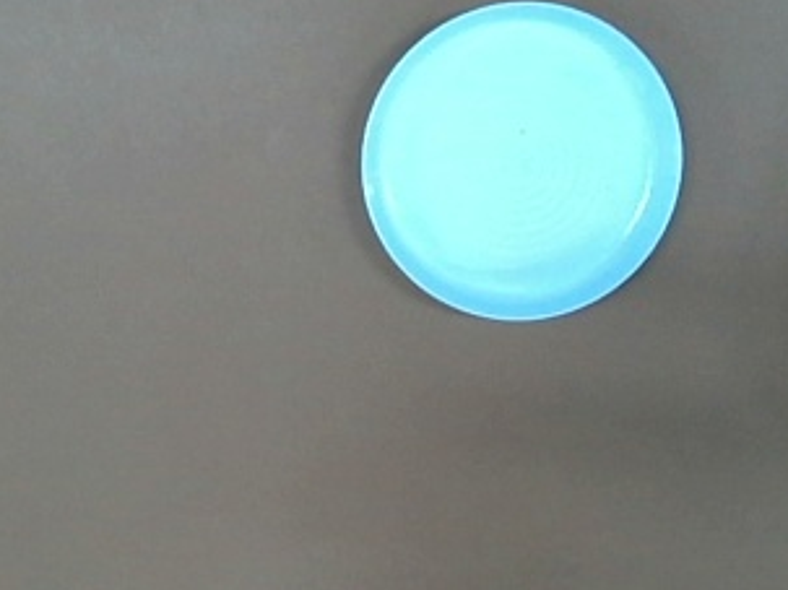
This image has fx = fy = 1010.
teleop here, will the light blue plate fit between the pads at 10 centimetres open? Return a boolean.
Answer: False
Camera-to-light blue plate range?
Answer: Approximately 60.0 centimetres.
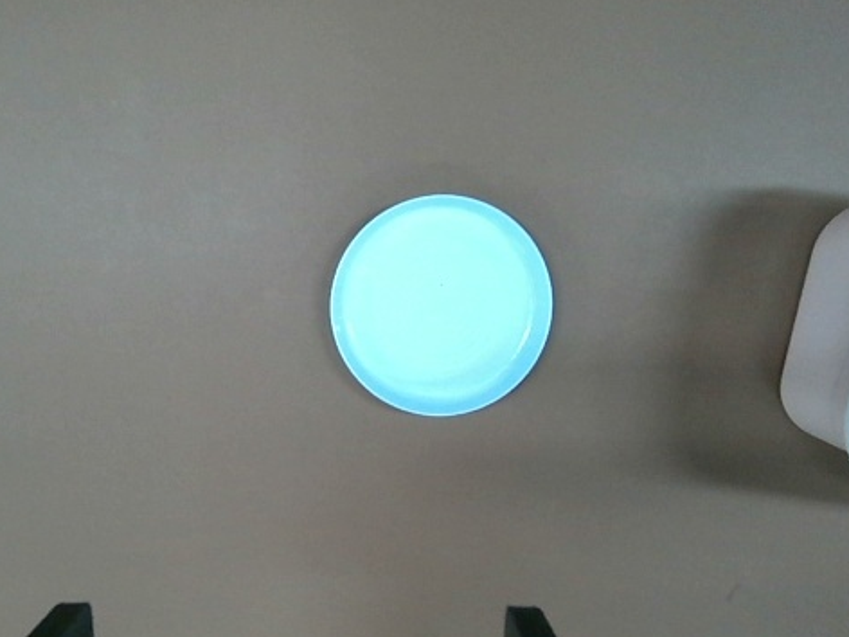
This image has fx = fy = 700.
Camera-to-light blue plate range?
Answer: Approximately 59.7 centimetres.
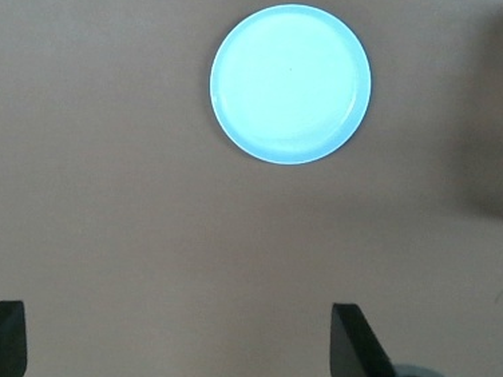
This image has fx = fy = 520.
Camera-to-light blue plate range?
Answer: Approximately 61.6 centimetres.
